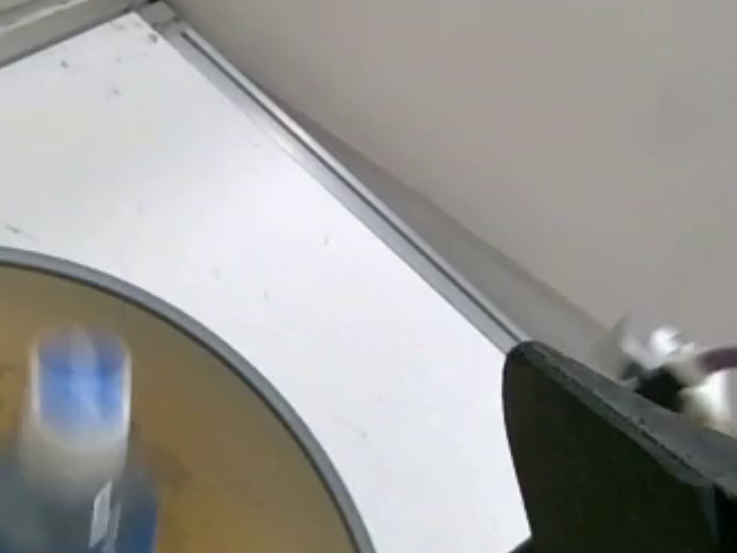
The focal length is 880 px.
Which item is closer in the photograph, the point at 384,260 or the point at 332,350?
the point at 332,350

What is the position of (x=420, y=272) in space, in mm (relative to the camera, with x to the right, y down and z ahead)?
(43, -4, 779)

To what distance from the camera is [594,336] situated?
0.82 metres

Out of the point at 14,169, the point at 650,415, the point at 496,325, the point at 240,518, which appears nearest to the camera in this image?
the point at 650,415

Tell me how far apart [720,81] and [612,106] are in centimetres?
8.0

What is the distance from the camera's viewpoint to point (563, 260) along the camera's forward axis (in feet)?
2.65

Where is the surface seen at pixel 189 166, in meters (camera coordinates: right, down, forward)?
(-0.144, -0.088, 0.690)

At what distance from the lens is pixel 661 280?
78.1cm

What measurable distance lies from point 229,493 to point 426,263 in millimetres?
498

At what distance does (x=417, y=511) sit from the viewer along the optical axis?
62.5 cm

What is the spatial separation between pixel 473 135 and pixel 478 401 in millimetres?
235

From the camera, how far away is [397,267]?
761mm

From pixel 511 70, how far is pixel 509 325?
225 mm

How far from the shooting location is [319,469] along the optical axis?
0.945 ft

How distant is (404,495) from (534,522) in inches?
19.79

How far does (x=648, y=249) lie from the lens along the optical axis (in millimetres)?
773

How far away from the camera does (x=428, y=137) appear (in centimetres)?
80.6

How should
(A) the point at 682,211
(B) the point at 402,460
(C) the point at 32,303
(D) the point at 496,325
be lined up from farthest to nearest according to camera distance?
(D) the point at 496,325 → (A) the point at 682,211 → (B) the point at 402,460 → (C) the point at 32,303

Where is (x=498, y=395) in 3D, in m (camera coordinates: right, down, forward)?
(0.105, 0.098, 0.741)

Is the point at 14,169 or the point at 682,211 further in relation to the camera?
the point at 682,211

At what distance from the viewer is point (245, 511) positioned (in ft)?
1.02

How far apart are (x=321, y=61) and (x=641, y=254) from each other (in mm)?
332

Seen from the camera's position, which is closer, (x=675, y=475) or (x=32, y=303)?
(x=675, y=475)
